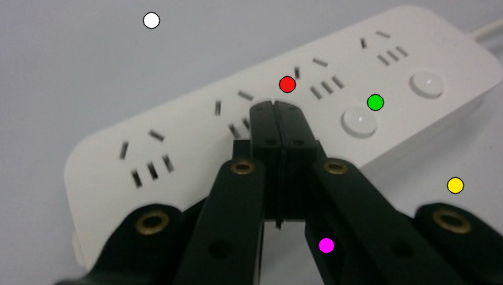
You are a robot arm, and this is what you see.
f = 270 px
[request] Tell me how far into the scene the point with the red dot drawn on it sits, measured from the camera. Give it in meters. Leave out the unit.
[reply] 0.126
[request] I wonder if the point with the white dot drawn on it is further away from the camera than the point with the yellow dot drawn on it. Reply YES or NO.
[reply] YES
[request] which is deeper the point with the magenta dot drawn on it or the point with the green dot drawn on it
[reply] point with the green dot drawn on it
